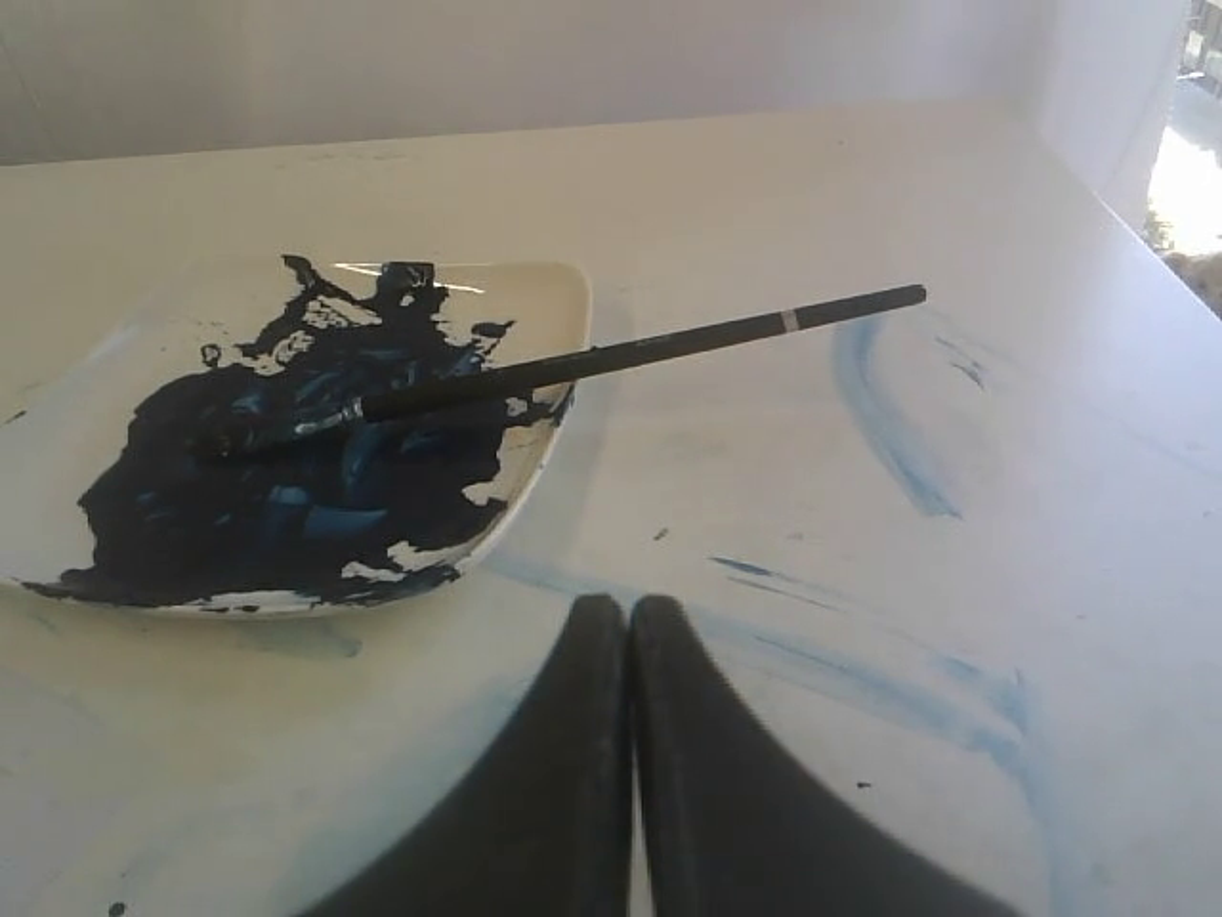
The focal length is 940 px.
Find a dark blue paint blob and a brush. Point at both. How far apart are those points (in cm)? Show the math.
Dark blue paint blob: at (188, 530), depth ≈ 37.0 cm
Brush: at (239, 438), depth ≈ 41.4 cm
Gap across the image ≈ 3.5 cm
Depth gap = 41.4 − 37.0 = 4.4 cm
Straight-line distance = √(gap across the image² + depth gap²) = √(3.5² + 4.4²) = 5.6 cm
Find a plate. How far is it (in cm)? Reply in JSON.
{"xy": [117, 516], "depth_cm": 37.9}
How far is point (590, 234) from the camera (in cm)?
56.9
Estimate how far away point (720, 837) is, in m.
0.07
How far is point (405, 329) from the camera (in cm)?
48.0
